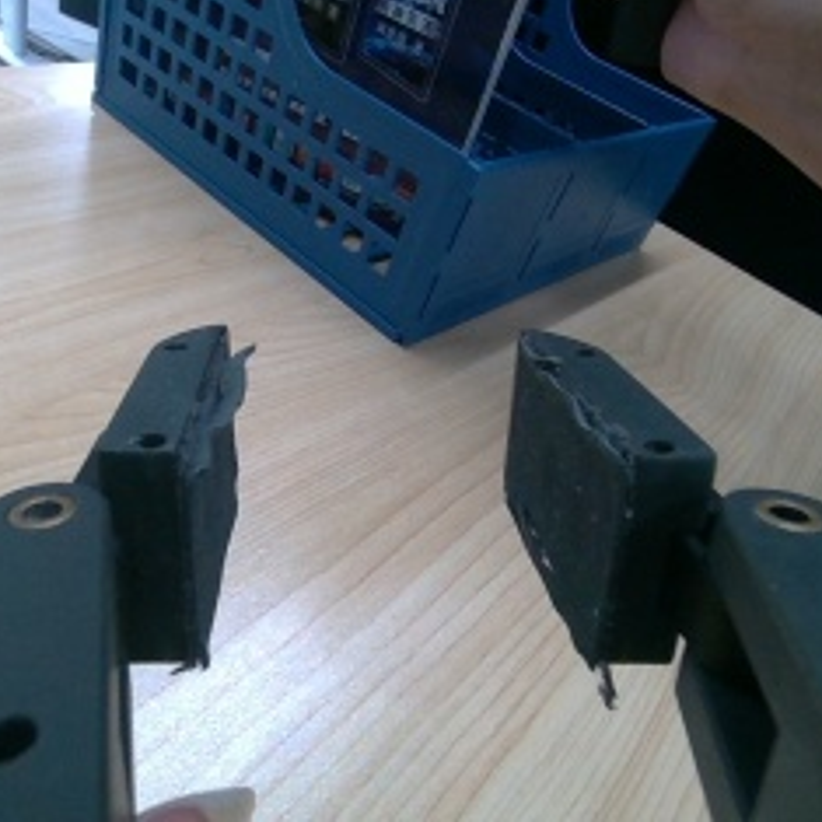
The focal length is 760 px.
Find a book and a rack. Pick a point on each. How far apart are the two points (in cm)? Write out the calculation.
Book: pixel (424, 36), depth: about 32.0 cm
Rack: pixel (491, 208), depth: about 31.4 cm
Gap across the image: about 7.9 cm
Depth gap = 32.0 - 31.4 = 0.6 cm
Total distance = sqrt(gap across the image^2 + depth gap^2) = sqrt(7.9^2 + 0.6^2) = 7.9 cm
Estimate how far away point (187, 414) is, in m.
0.085
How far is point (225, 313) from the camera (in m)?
0.326
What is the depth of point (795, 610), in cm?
6.0
